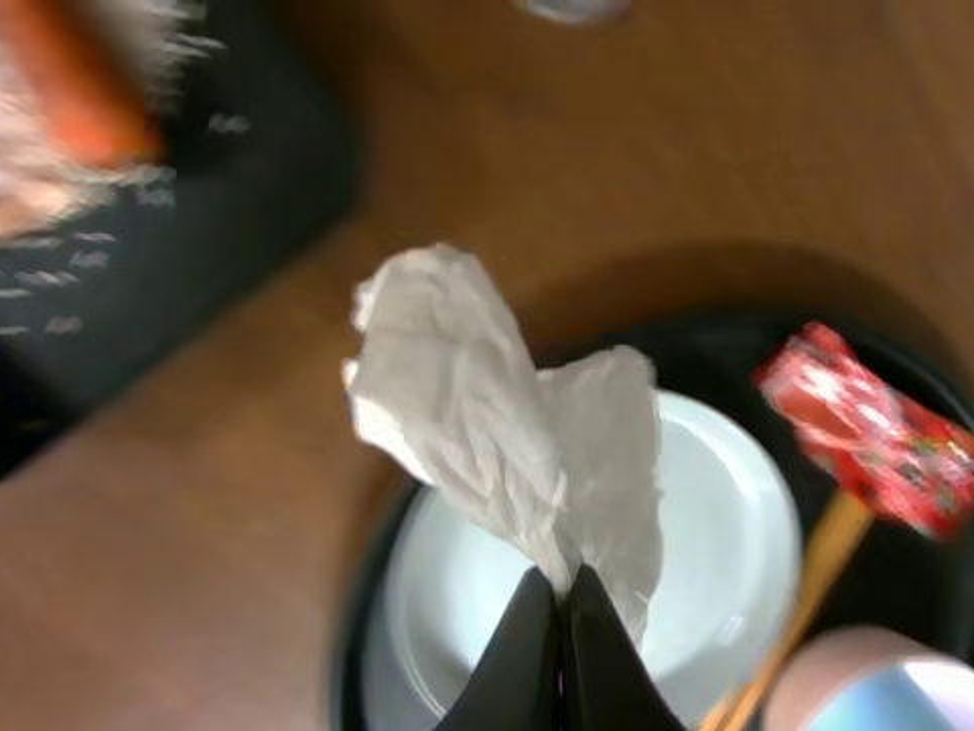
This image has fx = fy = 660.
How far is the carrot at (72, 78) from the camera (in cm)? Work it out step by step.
Physical size ~ 2.5 cm
Edge pixels: (38, 97), (112, 58)
Size in the image = sqrt((112 - 38)**2 + (97 - 58)**2) = 84 px
Depth = focal length * physical size / size in the image = 660 * 2.5 / 84 = 19.6 cm
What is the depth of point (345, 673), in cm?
28.6
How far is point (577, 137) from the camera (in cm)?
27.7
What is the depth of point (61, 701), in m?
0.278
